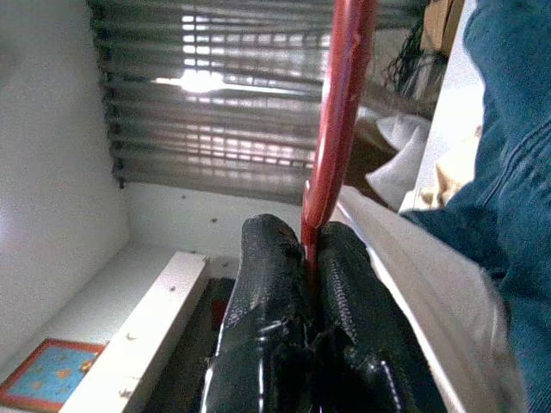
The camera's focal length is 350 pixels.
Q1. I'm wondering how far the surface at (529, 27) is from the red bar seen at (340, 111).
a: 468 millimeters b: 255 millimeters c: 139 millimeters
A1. b

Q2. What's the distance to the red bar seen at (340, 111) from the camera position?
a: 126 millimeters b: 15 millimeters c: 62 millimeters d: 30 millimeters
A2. c

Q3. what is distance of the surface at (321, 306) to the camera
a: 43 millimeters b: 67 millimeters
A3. b

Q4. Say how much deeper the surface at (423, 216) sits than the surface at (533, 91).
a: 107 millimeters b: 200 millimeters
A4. a

